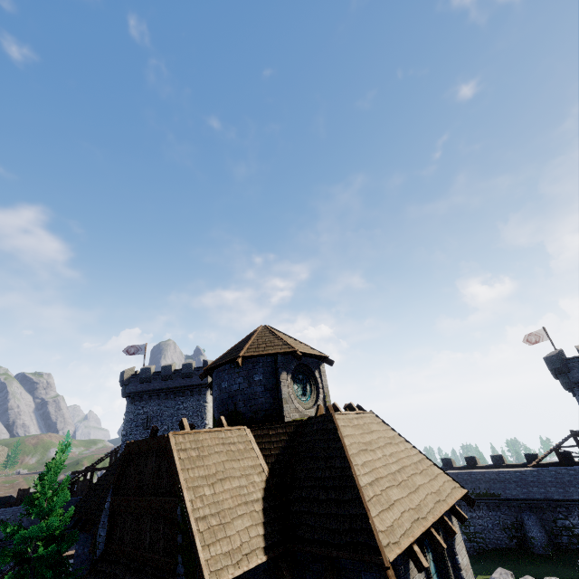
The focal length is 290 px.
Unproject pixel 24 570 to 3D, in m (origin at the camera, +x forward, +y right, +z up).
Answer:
(13.89, -12.70, -13.48)

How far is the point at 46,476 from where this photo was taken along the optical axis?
15.8 m

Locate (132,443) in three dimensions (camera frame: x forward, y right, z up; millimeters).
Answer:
(10008, -5426, -5332)

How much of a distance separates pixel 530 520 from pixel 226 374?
123 feet

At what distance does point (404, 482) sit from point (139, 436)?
34136mm

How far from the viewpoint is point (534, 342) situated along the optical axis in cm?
3553

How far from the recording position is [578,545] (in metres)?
27.4

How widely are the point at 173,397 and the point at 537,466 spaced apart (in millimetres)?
43344

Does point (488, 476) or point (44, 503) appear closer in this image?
point (44, 503)

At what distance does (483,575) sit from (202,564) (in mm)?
33488

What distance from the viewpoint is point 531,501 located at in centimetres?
2995

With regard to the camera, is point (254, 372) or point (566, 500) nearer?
point (254, 372)

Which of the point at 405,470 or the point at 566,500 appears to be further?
the point at 566,500

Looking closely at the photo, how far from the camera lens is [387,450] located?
1034 centimetres

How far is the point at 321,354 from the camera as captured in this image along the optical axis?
1419 centimetres

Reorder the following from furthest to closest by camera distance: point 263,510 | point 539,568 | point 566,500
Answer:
point 566,500, point 539,568, point 263,510

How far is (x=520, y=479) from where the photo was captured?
30.8m

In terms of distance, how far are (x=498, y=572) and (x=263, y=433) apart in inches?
501

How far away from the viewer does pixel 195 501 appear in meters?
7.54

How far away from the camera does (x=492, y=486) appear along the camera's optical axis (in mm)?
32156

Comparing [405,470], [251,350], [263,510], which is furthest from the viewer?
[251,350]

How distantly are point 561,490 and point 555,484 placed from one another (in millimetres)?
599

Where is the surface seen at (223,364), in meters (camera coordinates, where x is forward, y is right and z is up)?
(12.85, -2.95, -3.31)
